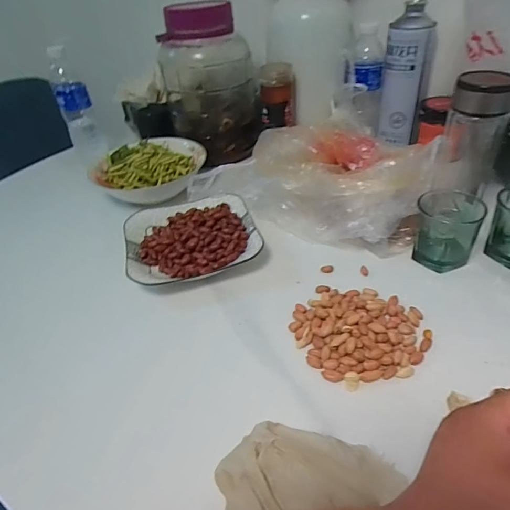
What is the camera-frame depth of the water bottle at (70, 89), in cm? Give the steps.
Opposite edges: (55, 44), (88, 133)
Physical size parallel to the image plane ≈ 18.7 cm
Size in pixels = √((88 - 55)² + (133 - 44)²) = 95 px
Focal length ≈ 390 px
Depth = focal length · physical size / size in pixels = 390 · 18.7 / 95 = 76.8 cm
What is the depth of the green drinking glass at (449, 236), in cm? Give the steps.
Opposite edges: (448, 189), (448, 271)
Physical size parallel to the image plane ≈ 10.5 cm
Size in pixels = 271 - 189 = 82 px
Depth = focal length · physical size / size in pixels = 390 · 10.5 / 82 = 49.9 cm
